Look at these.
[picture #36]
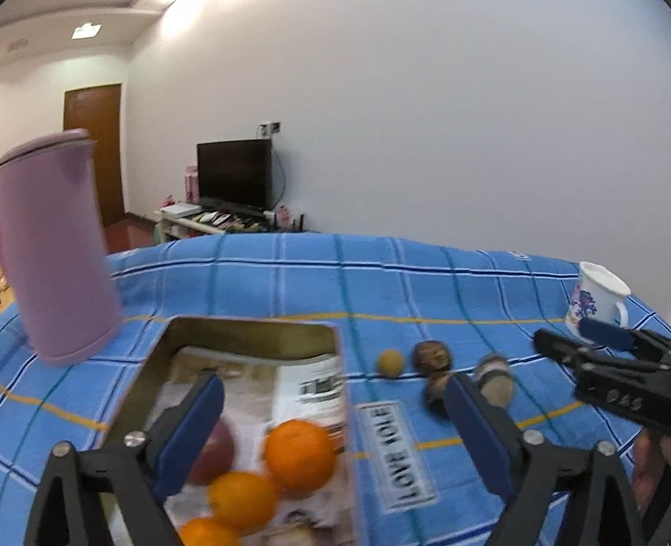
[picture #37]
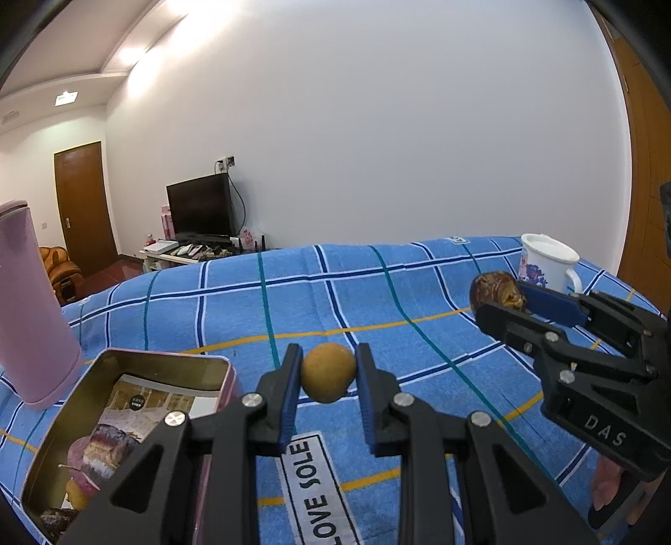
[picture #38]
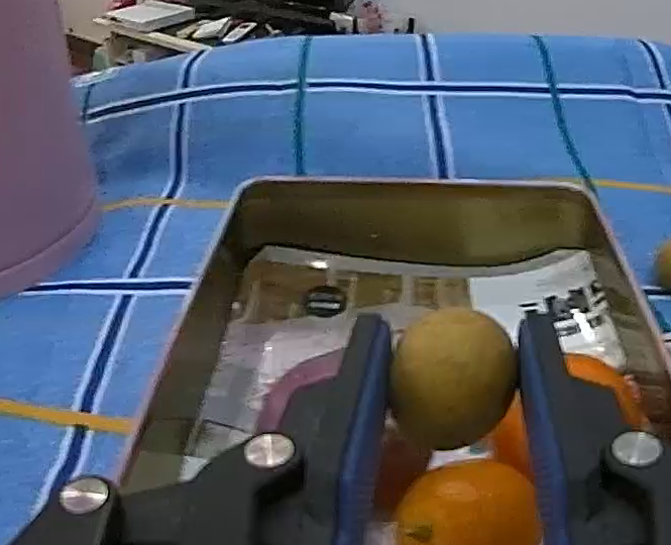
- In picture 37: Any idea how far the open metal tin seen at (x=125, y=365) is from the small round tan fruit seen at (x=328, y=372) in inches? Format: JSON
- {"value_in": 8.7}
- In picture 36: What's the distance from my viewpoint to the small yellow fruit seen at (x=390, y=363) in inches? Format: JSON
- {"value_in": 9.8}
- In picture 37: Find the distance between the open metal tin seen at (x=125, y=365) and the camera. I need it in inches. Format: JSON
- {"value_in": 7.3}
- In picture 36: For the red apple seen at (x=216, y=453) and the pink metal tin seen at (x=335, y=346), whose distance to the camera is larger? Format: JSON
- {"value": "pink metal tin"}
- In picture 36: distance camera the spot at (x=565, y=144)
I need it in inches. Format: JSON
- {"value_in": 34.1}
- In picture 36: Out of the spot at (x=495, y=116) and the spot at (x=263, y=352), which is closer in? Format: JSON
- {"value": "spot at (x=263, y=352)"}
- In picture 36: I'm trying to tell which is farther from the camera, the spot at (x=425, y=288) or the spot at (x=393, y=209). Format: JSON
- {"value": "spot at (x=393, y=209)"}
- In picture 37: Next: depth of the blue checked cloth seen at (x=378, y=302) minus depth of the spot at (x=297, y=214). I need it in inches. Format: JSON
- {"value_in": -46.3}
